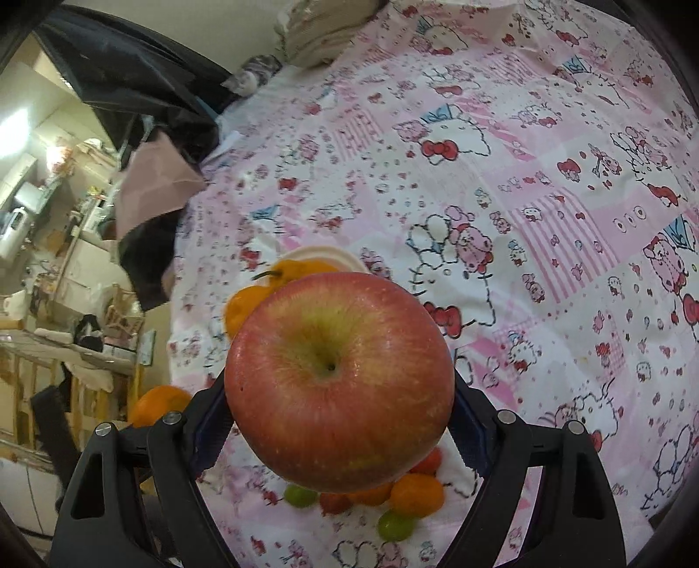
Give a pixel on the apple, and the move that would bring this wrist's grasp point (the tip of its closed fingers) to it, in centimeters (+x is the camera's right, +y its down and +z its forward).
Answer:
(339, 380), offset (-0.1, -1.1, -5.5)

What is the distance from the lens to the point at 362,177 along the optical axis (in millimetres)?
360

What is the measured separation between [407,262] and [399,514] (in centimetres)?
25.0

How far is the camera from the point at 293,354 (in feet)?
0.270

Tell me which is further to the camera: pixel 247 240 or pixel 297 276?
pixel 247 240

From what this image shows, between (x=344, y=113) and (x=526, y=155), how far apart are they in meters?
0.346

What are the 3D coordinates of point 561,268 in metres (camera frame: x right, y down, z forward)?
(0.199, -0.020, 0.179)

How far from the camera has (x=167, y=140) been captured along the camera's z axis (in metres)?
0.557

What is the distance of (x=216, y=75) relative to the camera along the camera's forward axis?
2.937 ft

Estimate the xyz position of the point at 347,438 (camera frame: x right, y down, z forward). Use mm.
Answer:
(3, 40, 65)

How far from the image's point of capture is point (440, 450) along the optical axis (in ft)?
0.607

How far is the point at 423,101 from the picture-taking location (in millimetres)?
339

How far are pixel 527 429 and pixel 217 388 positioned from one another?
110 millimetres

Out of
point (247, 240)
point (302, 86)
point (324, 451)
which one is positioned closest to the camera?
point (324, 451)

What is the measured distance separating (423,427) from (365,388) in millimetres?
22

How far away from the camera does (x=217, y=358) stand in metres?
0.371

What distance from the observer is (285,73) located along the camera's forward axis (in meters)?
0.858

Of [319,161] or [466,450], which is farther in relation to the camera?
[319,161]
